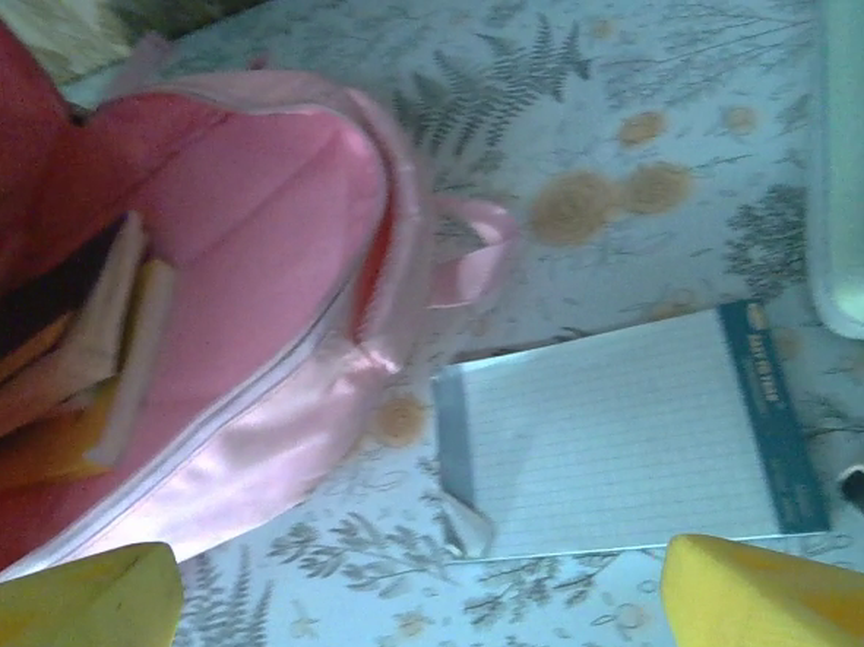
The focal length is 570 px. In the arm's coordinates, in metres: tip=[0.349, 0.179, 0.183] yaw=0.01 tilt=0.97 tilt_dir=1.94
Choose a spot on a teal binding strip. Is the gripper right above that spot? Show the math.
Teal binding strip: pixel (797, 495)
Where the gripper would land: (611, 596)
Gap right in the image: about 0.073 m
Gap up in the image: about 0.032 m
Image right, in the arm's axes = (cos(yaw), sin(yaw)) = (cos(0.01), sin(0.01)) = (1.000, 0.010)
Image up, in the arm's axes = (-sin(yaw), cos(yaw)) = (-0.010, 1.000)
Move = gap right * image right + gap up * image up = 0.073 * (1.000, 0.010) + 0.032 * (-0.010, 1.000) = (0.073, 0.033) m
New position = tip + move = (0.349, 0.179) + (0.073, 0.033) = (0.422, 0.212) m
Distance to move = sqrt(0.073^2 + 0.033^2) = 0.080 m
Lined up (within 0.02 m)? 0.080 >= 0.02, so no
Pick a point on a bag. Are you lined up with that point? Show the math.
Bag: pixel (193, 154)
Where the gripper would land: (611, 596)
Gap right in the image: about -0.190 m
Gap up in the image: about 0.249 m
Image right, in the arm's axes = (cos(yaw), sin(yaw)) = (cos(0.01), sin(0.01)) = (1.000, 0.010)
Image up, in the arm's axes = (-sin(yaw), cos(yaw)) = (-0.010, 1.000)
Move = gap right * image right + gap up * image up = -0.190 * (1.000, 0.010) + 0.249 * (-0.010, 1.000) = (-0.192, 0.247) m
New position = tip + move = (0.349, 0.179) + (-0.192, 0.247) = (0.157, 0.426) m
Distance to move = sqrt((-0.192)^2 + 0.247^2) = 0.313 m
Lined up (within 0.02 m)? 0.313 >= 0.02, so no
